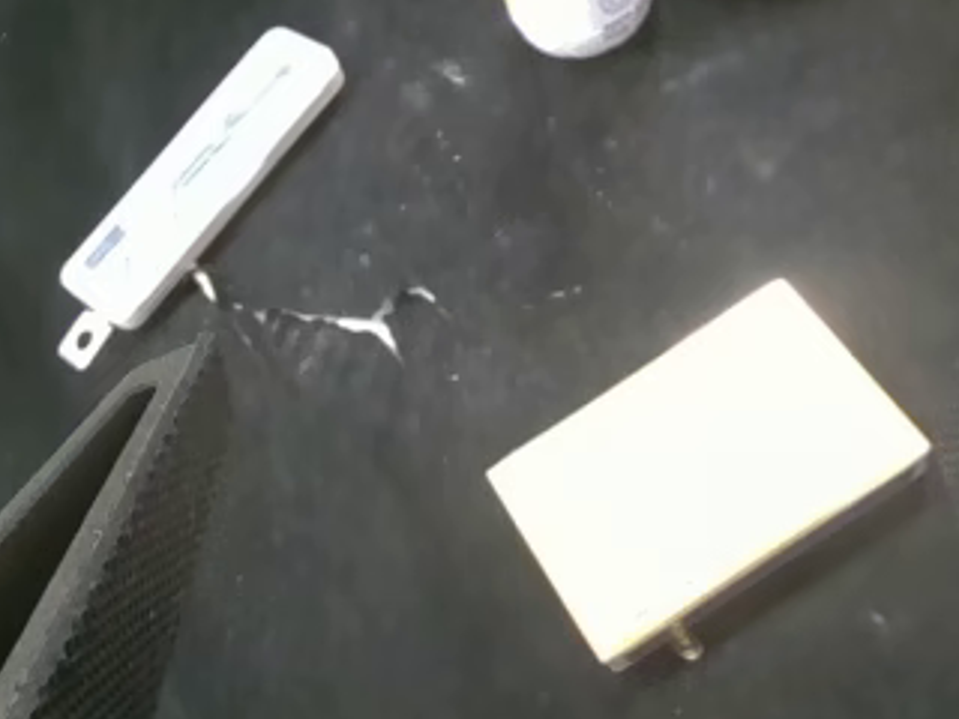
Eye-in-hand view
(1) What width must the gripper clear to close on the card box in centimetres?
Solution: 6.2 cm
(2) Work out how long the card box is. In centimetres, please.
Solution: 9.6 cm
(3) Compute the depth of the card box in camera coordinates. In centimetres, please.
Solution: 25.0 cm
